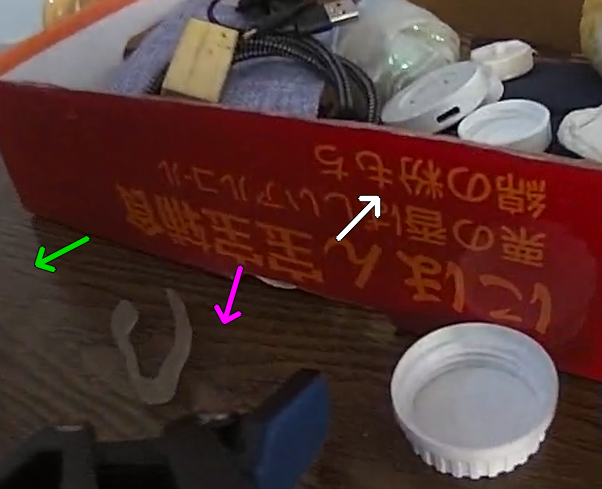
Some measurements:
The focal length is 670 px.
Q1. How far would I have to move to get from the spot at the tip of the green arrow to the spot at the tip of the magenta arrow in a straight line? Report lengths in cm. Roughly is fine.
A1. 10

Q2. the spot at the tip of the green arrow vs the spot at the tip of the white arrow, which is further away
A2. spot at the tip of the green arrow

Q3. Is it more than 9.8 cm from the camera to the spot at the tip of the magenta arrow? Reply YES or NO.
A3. YES.

